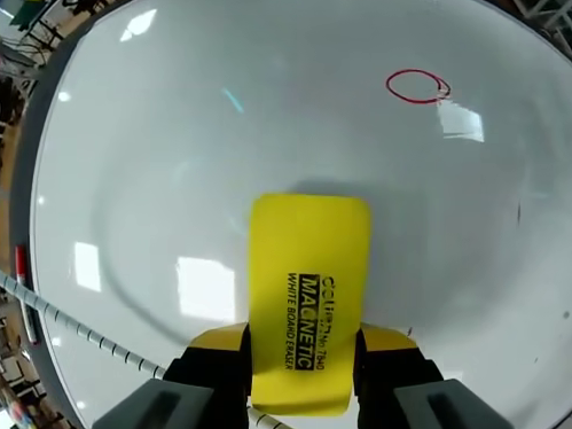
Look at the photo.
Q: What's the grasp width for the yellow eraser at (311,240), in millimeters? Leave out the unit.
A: 43
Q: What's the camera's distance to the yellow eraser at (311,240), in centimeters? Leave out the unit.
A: 8.8
